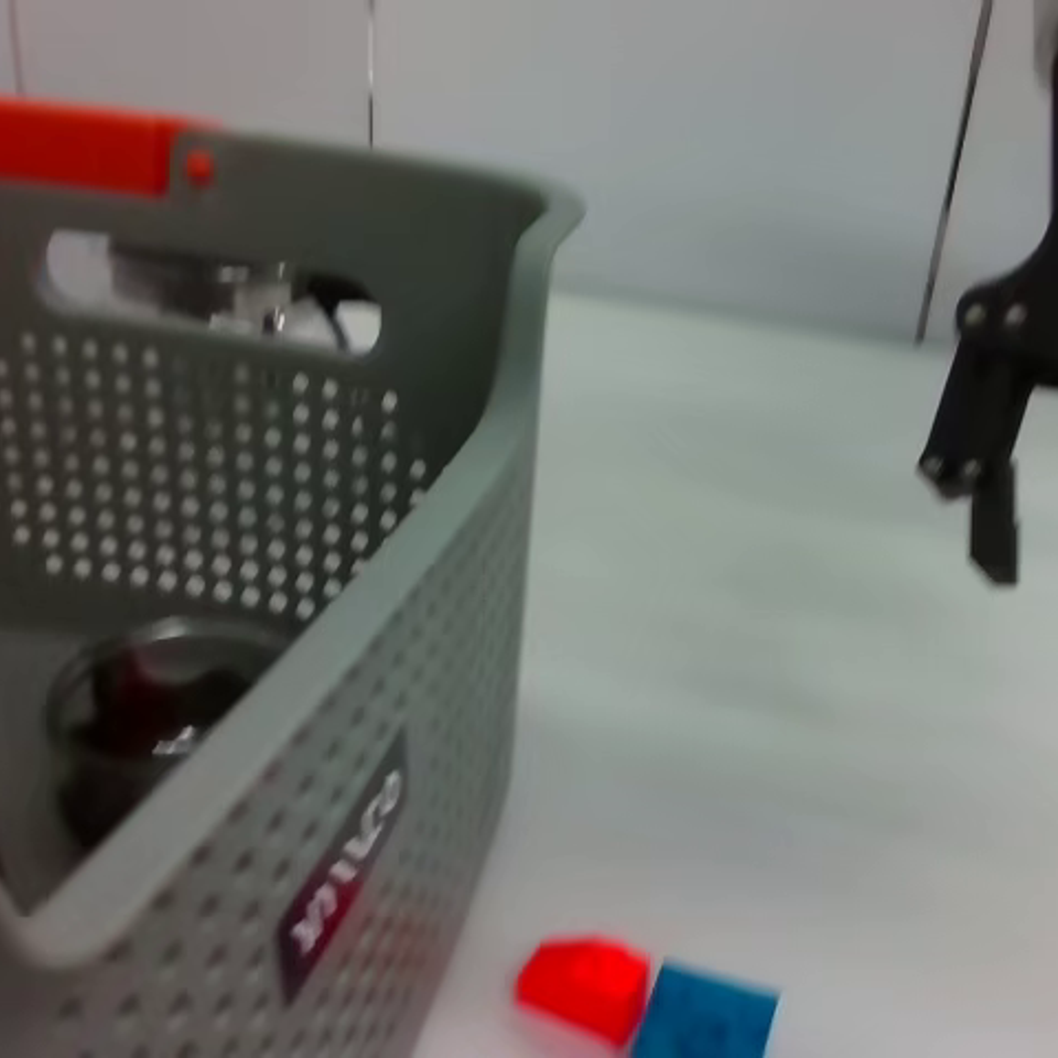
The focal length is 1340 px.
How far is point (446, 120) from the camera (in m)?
0.911
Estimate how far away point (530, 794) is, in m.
0.435
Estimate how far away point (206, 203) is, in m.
0.402
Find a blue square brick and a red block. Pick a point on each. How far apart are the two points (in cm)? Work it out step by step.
Blue square brick: pixel (702, 1015), depth ≈ 34.7 cm
Red block: pixel (589, 981), depth ≈ 34.6 cm
Gap in the image plane ≈ 3.0 cm
Depth gap = 34.7 − 34.6 = 0.1 cm
Total distance = √(gap in the image plane² + depth gap²) = √(3.0² + 0.1²) = 3.0 cm
